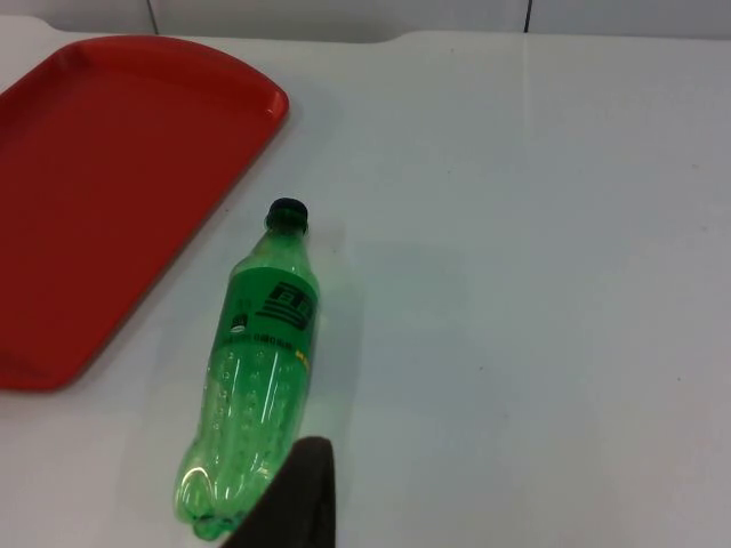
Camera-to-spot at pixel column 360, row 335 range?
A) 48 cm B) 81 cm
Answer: A
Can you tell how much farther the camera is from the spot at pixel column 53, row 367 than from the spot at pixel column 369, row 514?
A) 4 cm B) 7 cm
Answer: B
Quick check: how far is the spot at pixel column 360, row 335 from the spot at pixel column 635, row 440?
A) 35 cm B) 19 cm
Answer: B
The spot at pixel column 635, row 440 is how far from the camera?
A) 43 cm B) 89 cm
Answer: A
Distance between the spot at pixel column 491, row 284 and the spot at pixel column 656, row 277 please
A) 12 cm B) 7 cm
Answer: A
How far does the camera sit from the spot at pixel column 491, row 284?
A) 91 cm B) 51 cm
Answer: B
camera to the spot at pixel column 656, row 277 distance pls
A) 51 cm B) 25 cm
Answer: A
